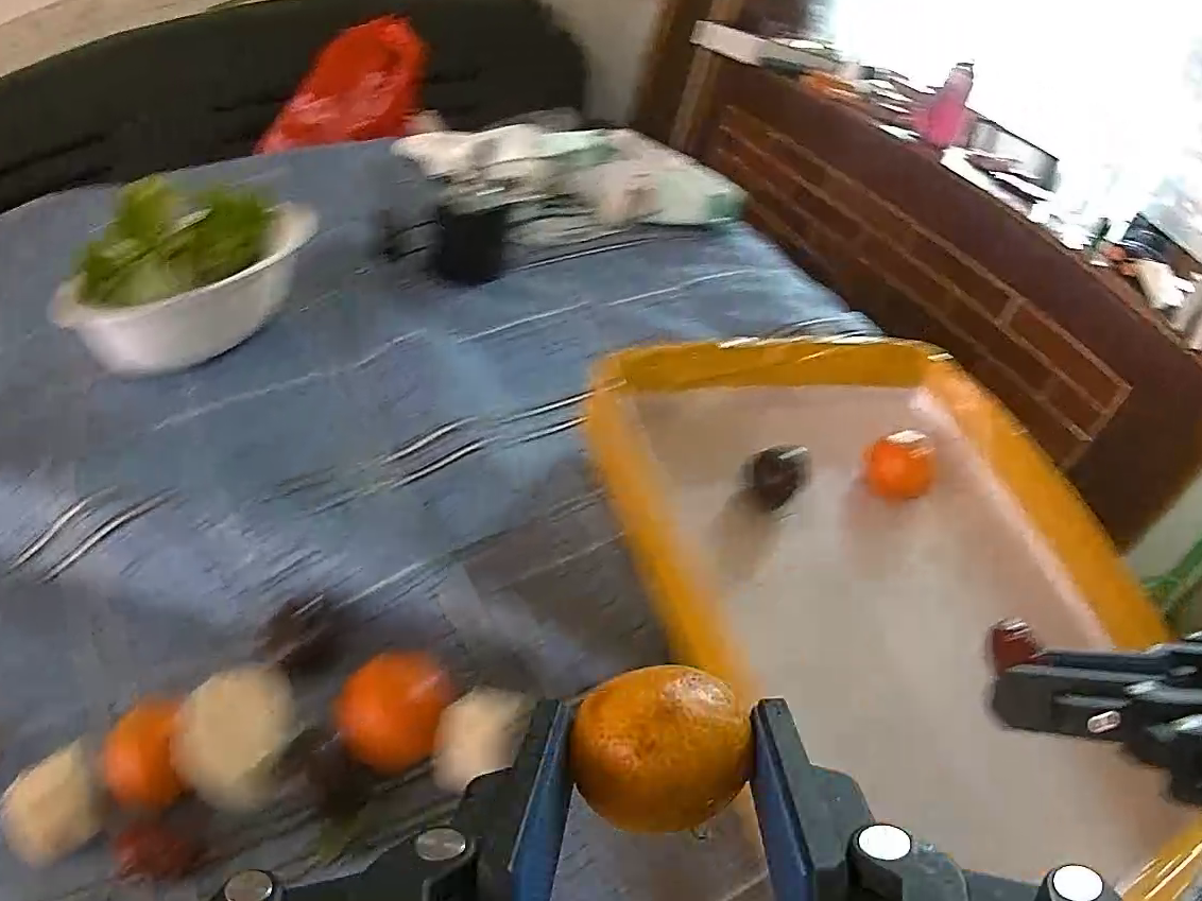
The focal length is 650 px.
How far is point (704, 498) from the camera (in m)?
0.298
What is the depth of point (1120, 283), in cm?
67.6
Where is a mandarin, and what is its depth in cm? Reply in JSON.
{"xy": [665, 748], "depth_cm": 10.4}
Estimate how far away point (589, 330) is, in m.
0.372
